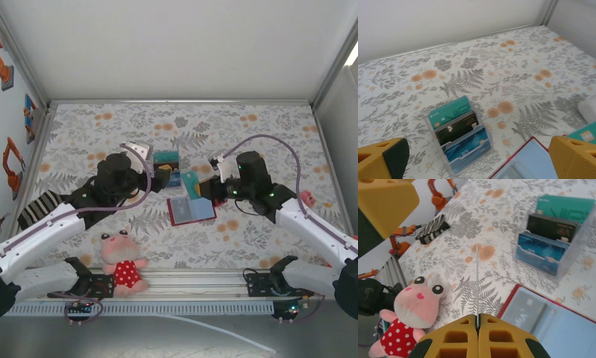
**Question:** the 3d offset from hand to the wallet at column 532, row 164 in hand frame
I need it in cm. Reply in plain English.
**Answer:** To get to the wallet at column 532, row 164: 12 centimetres right, 20 centimetres down and 14 centimetres forward.

